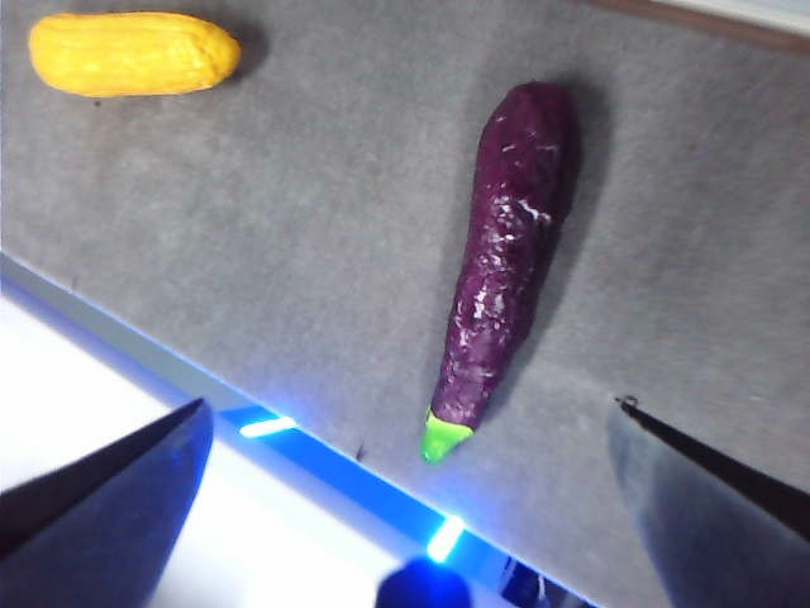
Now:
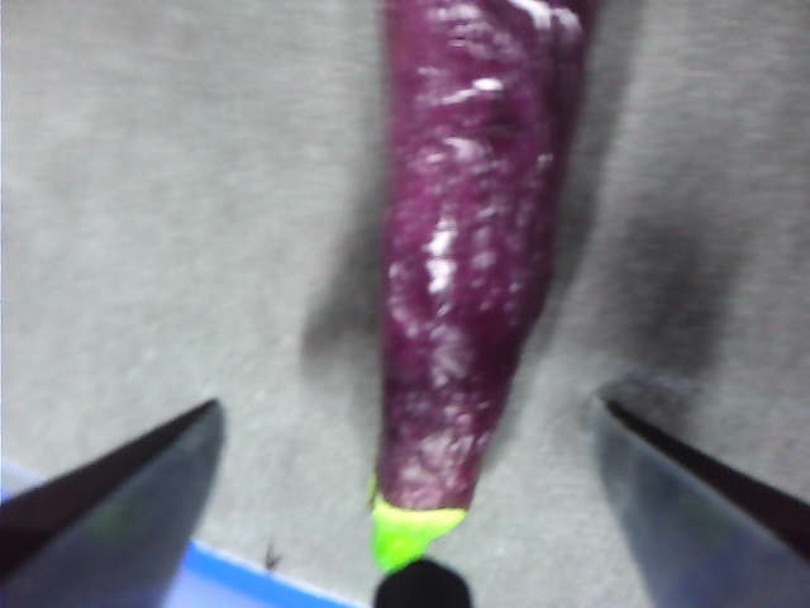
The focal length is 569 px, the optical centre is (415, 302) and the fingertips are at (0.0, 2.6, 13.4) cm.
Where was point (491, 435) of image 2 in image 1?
[492, 392]
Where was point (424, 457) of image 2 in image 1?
[458, 396]
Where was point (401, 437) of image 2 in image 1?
[448, 384]
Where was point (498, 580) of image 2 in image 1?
[484, 483]
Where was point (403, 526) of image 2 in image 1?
[440, 431]
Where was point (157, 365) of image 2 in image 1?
[320, 333]
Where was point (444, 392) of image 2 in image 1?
[472, 365]
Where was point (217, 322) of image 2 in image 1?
[358, 315]
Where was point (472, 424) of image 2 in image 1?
[483, 384]
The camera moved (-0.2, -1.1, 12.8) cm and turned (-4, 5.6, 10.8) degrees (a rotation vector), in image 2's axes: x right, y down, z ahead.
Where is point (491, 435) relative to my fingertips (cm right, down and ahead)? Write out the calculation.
In image 1: (492, 392)
Lens distortion: small
Corrected for the turn = (492, 392) rotated by (4, -5.6, -10.8) degrees = (447, 341)
Parallax in y = 341 - 435 = -94 px
Pixels from centre = 341 - 302 = 39 px
Depth = (focal length × move down - pixels from centre × move ahead) / parallax = (569 × (-1.1) - 39 × 12.8) / (-94) = (-625.9 - 499.2) / (-94) = -1125.1 / (-94) = 12.0 cm
Right of the camera = (x - centre x) × depth / focal length = (491 - 415) × 12.0 / 569 = 1.6 cm
Down from the camera = (y - centre y) × depth / focal length = (435 - 302) × 12.0 / 569 = 2.8 cm
Offset = (right, down, depth) - fingertips = (1.6, 2.8, 12.0) - (0.0, 2.6, 13.4) = (1.6, 0.2, -1.4) cm
If I closed now, would that point be between the fingertips? yes
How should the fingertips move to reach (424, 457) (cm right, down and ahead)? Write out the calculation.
In image 1: (458, 396)
Lens distortion: small
Corrected for the turn = (458, 396) rotated by (4, -5.6, -10.8) degrees = (415, 351)
Parallax in y = 351 - 457 = -106 px
Pixels from centre = 351 - 302 = 49 px
Depth = (focal length × move down - pixels from centre × move ahead) / parallax = (569 × (-1.1) - 49 × 12.8) / (-106) = (-625.9 - 627.2) / (-106) = -1253.1 / (-106) = 11.8 cm
Right of the camera = (x - centre x) × depth / focal length = (424 - 415) × 11.8 / 569 = 0.2 cm
Down from the camera = (y - centre y) × depth / focal length = (457 - 302) × 11.8 / 569 = 3.2 cm
Offset = (right, down, depth) - fingertips = (0.2, 3.2, 11.8) - (0.0, 2.6, 13.4) = (0.2, 0.6, -1.6) cm
If I closed now, would that point be between the fingertips? yes
